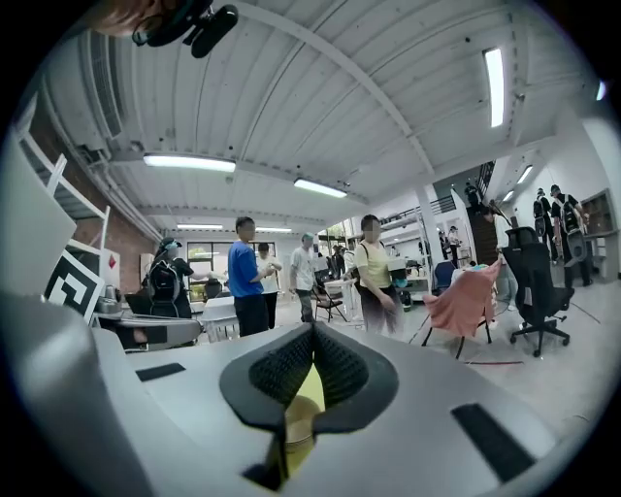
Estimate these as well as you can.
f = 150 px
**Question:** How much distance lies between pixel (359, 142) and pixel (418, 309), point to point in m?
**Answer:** 3.22 meters or so.

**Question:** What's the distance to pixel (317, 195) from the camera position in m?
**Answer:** Roughly 3.60 meters.

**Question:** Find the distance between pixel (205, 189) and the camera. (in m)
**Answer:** About 2.58 meters.

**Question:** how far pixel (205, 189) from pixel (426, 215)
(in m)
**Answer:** Looks like 4.94 meters.

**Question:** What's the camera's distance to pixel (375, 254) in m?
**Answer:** It's 1.27 meters away.

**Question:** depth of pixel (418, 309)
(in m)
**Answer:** Pixel (418, 309) sits about 2.42 meters away.

